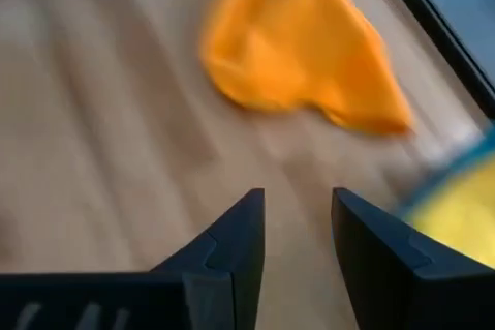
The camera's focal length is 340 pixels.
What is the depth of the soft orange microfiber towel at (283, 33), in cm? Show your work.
True size ≈ 17.4 cm
Endpoints: (210, 18), (385, 54)
Size in pixels = √((385 - 210)² + (54 - 18)²) = 179 px
Distance from the camera = focal length × true size / size in pixels = 340 × 17.4 / 179 = 33.1 cm
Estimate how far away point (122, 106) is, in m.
0.269
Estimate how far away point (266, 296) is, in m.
0.247
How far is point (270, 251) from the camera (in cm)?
26.0
